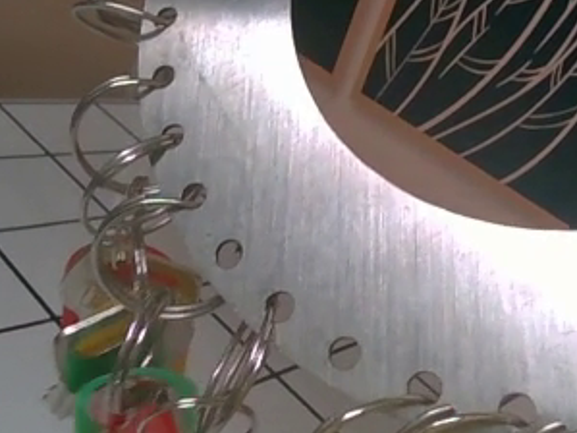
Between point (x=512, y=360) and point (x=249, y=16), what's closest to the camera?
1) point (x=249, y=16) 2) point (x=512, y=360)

2) point (x=512, y=360)

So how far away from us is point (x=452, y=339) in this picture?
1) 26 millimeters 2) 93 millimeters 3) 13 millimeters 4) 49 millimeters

2) 93 millimeters

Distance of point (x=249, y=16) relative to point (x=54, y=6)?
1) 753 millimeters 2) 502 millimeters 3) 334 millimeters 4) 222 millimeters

1) 753 millimeters

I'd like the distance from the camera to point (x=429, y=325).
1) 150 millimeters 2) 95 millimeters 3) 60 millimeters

2) 95 millimeters

